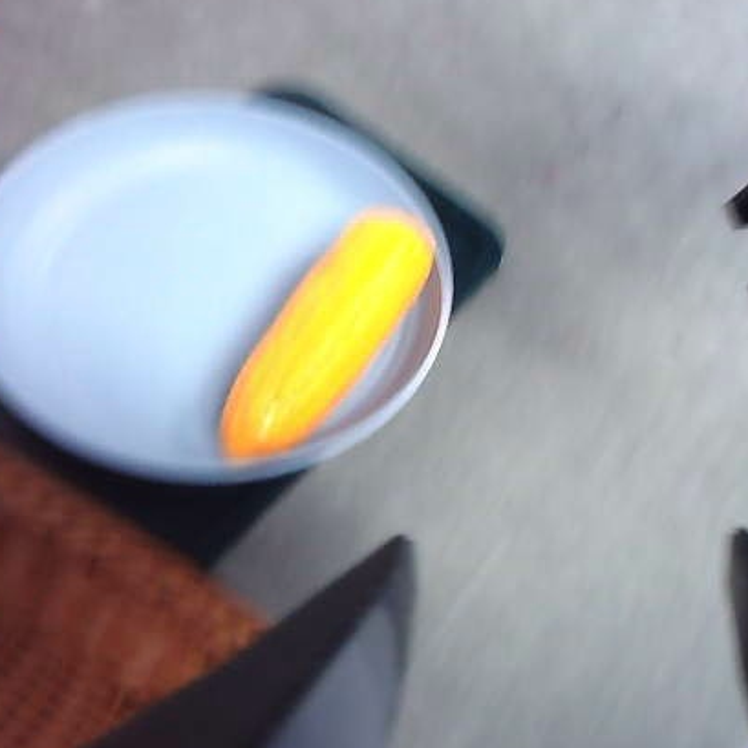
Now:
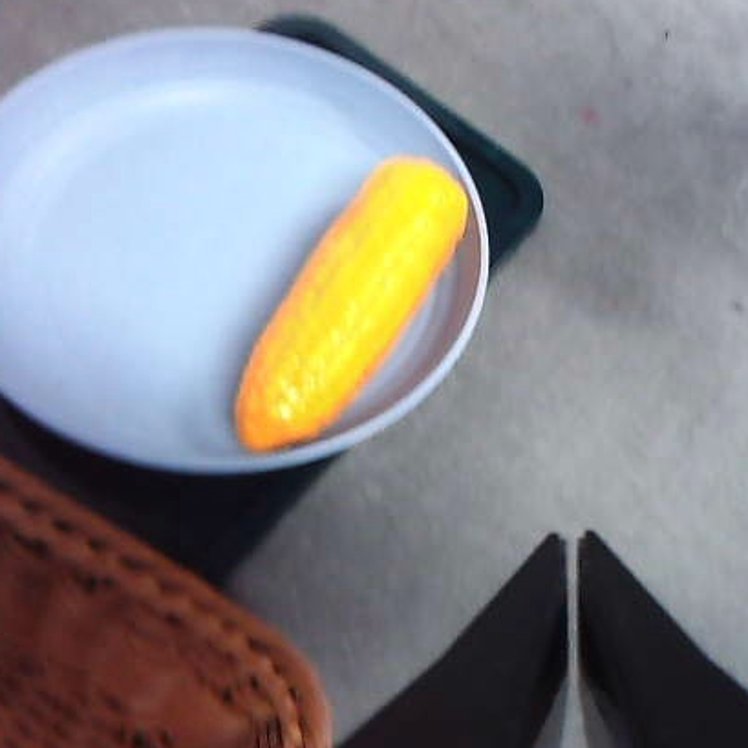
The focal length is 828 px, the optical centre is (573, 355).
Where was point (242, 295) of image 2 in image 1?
[230, 327]
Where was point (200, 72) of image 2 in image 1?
[200, 133]
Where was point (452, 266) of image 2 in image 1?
[416, 306]
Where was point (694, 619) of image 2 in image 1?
[625, 619]
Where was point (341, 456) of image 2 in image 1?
[311, 469]
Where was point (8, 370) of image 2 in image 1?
[23, 387]
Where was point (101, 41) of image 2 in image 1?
[112, 104]
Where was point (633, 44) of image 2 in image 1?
[589, 113]
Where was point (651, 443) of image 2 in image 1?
[593, 464]
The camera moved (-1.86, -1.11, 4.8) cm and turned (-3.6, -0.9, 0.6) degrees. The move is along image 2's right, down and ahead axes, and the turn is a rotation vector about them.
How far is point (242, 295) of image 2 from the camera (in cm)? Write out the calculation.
Match in image 1: (230, 327)
Lens distortion: small
Corrected for the turn = (230, 327) rotated by (3.6, 0.9, -0.6) degrees = (243, 279)
Shift in y = 279 - 295 = -16 px
Pixels from centre = 279 - 355 = -76 px
Depth = (focal length * move down - pixels from centre * move ahead) / shift = (828 * (-1.11) - (-76) * 4.8) / (-16) = (-919.08 - (-364.8)) / (-16) = -554.28 / (-16) = 34.6 cm
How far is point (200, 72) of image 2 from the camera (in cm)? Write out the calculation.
Match in image 1: (200, 133)
Lens distortion: small
Corrected for the turn = (200, 133) rotated by (3.6, 0.9, -0.6) degrees = (206, 82)
Shift in y = 82 - 72 = 10 px
Pixels from centre = 82 - 355 = -273 px
Depth = (focal length * move down - pixels from centre * move ahead) / shift = (828 * (-1.11) - (-273) * 4.8) / 10 = (-919.08 - (-1310.4)) / 10 = 391.32 / 10 = 39.1 cm
